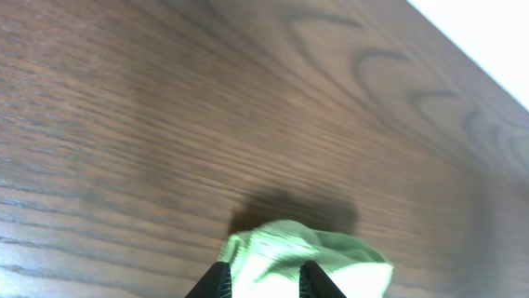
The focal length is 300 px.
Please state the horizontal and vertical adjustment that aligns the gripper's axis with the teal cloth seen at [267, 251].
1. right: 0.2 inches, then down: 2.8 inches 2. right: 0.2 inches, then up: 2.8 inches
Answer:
1
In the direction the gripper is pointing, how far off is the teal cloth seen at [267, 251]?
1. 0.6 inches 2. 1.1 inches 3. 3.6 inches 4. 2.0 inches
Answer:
3
